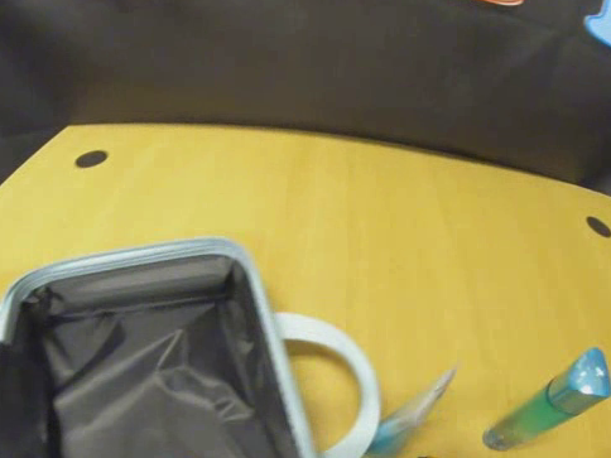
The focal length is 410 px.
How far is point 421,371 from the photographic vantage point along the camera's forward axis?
12.99 inches

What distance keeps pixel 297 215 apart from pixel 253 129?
0.268 meters

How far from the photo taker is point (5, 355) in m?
0.238

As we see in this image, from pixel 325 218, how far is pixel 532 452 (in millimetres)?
373

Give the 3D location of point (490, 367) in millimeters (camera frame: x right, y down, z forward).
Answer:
(180, 145, 338)

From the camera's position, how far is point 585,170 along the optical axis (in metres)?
0.603

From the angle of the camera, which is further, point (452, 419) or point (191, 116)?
point (191, 116)

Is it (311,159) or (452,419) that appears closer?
(452,419)

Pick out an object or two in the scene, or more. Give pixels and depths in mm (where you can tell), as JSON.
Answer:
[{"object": "suitcase handle", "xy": [342, 387], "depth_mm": 310}, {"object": "counter", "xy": [393, 222], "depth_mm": 504}, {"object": "small clear sachet", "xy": [408, 420]}]

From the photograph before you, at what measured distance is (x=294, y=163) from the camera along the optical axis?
1.969 feet

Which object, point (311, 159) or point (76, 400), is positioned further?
point (311, 159)

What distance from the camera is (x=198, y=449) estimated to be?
10.13 inches

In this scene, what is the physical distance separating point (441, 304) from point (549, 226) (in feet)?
0.968

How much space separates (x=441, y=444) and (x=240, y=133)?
0.595m

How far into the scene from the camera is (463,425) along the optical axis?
28.6cm

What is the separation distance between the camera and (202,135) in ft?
2.158

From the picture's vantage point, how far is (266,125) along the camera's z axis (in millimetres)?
661

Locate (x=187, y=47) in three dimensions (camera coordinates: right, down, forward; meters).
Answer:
(-0.176, -0.324, 0.547)
